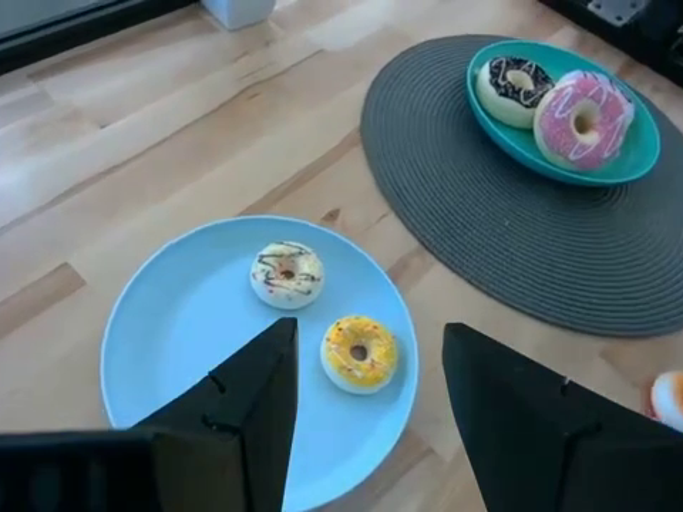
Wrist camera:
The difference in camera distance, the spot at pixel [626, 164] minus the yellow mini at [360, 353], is 15.0cm.
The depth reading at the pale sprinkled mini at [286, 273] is 30.8cm.
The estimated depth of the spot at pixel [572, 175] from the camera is 40.9cm.
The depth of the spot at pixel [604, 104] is 41.7cm.
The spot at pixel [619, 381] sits 33.8cm from the camera.
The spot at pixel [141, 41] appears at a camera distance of 42.4cm.
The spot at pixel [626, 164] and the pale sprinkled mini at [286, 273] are 35.2cm apart.
